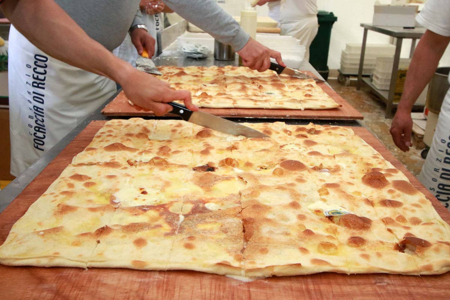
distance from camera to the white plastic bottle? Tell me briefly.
It's about 9.6 ft away.
